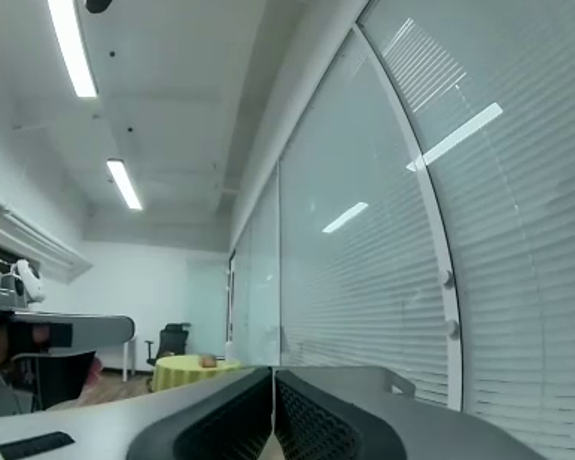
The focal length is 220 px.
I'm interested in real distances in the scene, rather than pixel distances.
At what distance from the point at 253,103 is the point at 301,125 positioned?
1.361 m

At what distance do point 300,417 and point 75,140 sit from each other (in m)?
3.896

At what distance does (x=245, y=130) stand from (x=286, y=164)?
1.492m

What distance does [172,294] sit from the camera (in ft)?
11.052

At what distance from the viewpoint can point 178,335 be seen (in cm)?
288.1

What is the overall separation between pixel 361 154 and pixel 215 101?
219.7 centimetres

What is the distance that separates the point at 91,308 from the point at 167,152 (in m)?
2.959

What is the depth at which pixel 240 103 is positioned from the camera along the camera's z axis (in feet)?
7.902

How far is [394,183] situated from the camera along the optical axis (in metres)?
0.637

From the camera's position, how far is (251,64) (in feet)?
6.658

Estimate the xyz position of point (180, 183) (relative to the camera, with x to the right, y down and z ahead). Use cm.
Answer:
(-173.1, -78.7, 344.0)

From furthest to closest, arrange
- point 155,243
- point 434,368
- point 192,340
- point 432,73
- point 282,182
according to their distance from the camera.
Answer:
point 155,243, point 192,340, point 282,182, point 432,73, point 434,368

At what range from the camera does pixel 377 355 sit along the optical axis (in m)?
0.567

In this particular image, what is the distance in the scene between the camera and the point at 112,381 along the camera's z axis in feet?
7.253

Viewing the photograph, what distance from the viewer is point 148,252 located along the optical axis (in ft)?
11.682

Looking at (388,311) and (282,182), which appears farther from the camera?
(282,182)

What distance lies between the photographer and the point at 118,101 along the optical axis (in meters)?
2.088

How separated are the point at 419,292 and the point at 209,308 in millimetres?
3518

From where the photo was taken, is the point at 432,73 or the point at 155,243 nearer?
the point at 432,73

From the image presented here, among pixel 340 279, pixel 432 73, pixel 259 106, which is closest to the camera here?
pixel 432 73

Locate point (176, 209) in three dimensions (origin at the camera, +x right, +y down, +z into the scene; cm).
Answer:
(-211.7, -43.4, 401.6)

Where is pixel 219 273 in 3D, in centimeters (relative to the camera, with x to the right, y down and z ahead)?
(-117.0, 73.7, 369.6)
